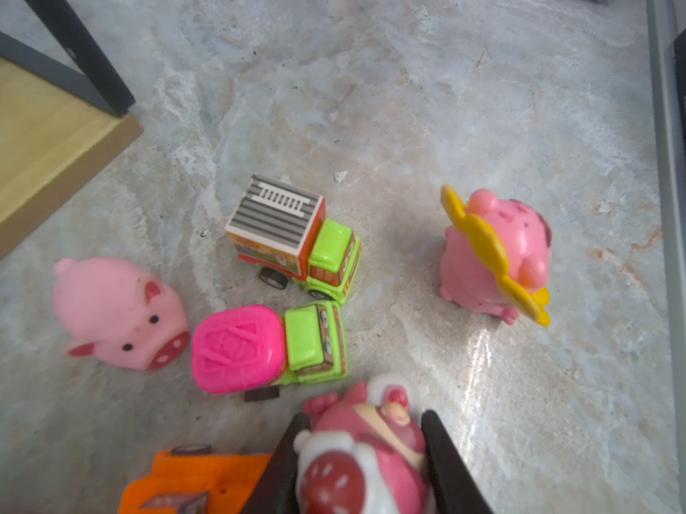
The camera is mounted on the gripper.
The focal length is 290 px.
Question: Distance of the pink-green car near column 241, row 347 from the lens? Use a full sentence.
Answer: Seen from the camera, the pink-green car near column 241, row 347 lies at a depth of 94 millimetres.

Question: I'd like to know which is nearer the camera: the pale pig near column 119, row 313 or the surface at column 475, row 115. Use a full sentence.
Answer: Looking at the pale pig near column 119, row 313 and the surface at column 475, row 115, the camera sits closer to the pale pig near column 119, row 313.

Question: In three-dimensional space, how far apart are the surface at column 519, row 449 and the surface at column 475, row 115? Use a full sentence.
Answer: The distance from the surface at column 519, row 449 to the surface at column 475, row 115 is 177 millimetres.

Question: For this image, determine the depth of the surface at column 299, row 354. Use a full sentence.
Answer: The depth of the surface at column 299, row 354 is 97 millimetres.

Question: What's the depth to the surface at column 456, row 309? Use a full sentence.
Answer: Relative to the camera, the surface at column 456, row 309 sits at a depth of 134 millimetres.

Question: Please tell me whether the surface at column 239, row 211 or the surface at column 151, row 104 is farther from the camera. Use a full sentence.
Answer: Depth comparison of the surface at column 239, row 211 and the surface at column 151, row 104: the farther is the surface at column 151, row 104.

Question: The surface at column 382, row 201 is how far from the camera? Use a full sentence.
Answer: The estimated depth of the surface at column 382, row 201 from the camera is 156 millimetres.

